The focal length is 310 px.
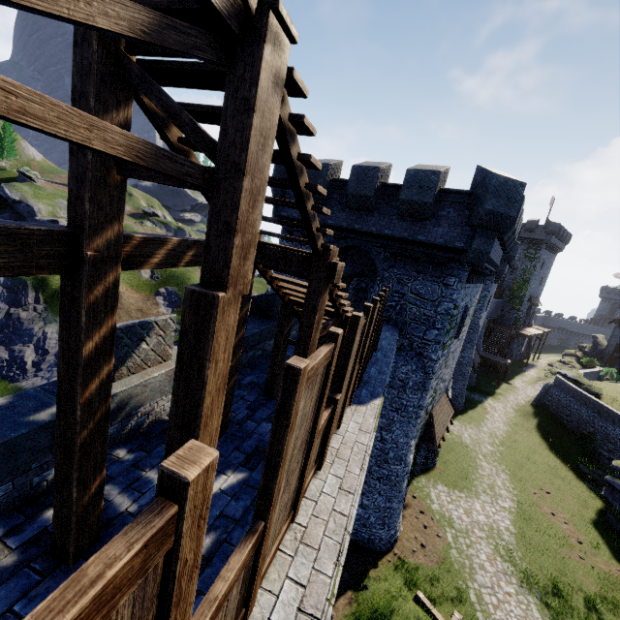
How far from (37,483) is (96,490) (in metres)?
1.39

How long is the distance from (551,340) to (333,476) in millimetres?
97474

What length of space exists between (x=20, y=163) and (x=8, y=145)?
11.0m

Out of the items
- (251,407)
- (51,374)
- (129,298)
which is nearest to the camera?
(251,407)

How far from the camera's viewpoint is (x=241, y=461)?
18.2 feet

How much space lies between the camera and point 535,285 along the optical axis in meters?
51.8

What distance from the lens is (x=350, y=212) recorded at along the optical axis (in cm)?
1452

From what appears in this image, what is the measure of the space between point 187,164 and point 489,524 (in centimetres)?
2348

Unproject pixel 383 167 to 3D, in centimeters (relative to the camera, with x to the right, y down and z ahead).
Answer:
(313, -612, 1328)

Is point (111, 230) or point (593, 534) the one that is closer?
point (111, 230)

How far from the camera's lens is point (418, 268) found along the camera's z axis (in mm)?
13469

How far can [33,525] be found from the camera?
12.4 feet

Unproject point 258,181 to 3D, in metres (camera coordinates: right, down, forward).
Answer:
(-0.38, -0.94, 2.27)

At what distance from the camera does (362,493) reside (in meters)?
14.5

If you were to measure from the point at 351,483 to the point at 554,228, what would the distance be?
190ft

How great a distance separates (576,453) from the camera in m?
26.5

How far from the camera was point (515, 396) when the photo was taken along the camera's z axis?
37750mm

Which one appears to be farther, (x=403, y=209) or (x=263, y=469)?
(x=403, y=209)

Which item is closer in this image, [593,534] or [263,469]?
[263,469]

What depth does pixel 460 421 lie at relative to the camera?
2923 cm

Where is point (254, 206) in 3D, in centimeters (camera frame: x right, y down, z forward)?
(-42, -77, 232)

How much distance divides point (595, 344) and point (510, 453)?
40.5 m

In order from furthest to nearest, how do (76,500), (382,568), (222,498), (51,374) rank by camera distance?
(51,374)
(382,568)
(222,498)
(76,500)
